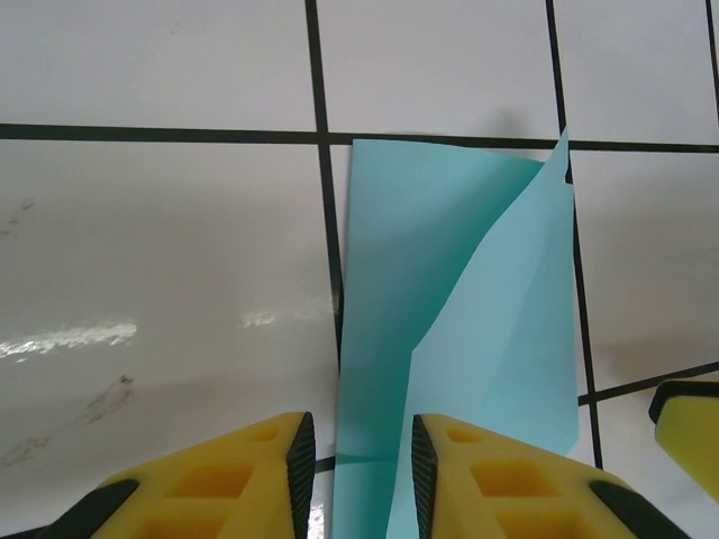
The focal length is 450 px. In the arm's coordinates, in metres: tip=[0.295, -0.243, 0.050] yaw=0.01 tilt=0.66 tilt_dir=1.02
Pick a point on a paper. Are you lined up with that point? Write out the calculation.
Paper: at (461, 313)
Spot straight below the gripper: (308, 396)
Error right in the image ≈ 0.054 m
Error up in the image ≈ 0.025 m
Image right, in the arm's axes = (cos(yaw), sin(yaw)) = (cos(0.01), sin(0.01)) = (1.000, 0.010)
Image up, in the arm's axes = (-sin(yaw), cos(yaw)) = (-0.010, 1.000)
Move = error right × image right + error up × image up = 0.054 × (1.000, 0.010) + 0.025 × (-0.010, 1.000) = (0.054, 0.026) m
Goal = tip + move = (0.295, -0.243) + (0.054, 0.026) = (0.349, -0.217) m
Distance to move = √(0.054² + 0.026²) = 0.060 m
Lined up (within 0.02 m)? 0.060 ≥ 0.02, so no
